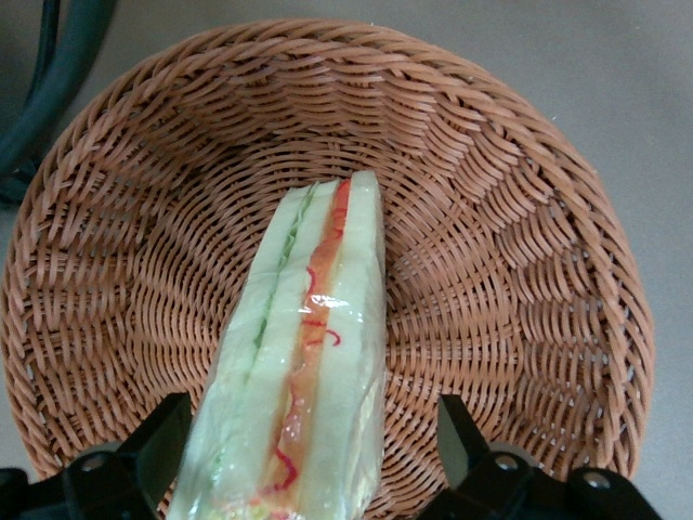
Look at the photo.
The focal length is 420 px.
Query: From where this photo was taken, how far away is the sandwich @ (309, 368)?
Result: roughly 0.131 m
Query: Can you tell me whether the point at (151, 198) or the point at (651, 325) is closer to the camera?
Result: the point at (651, 325)
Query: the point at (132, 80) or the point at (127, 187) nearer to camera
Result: the point at (132, 80)
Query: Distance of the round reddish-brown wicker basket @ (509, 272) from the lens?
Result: roughly 0.205 m
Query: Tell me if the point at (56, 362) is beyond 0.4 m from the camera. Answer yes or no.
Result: no
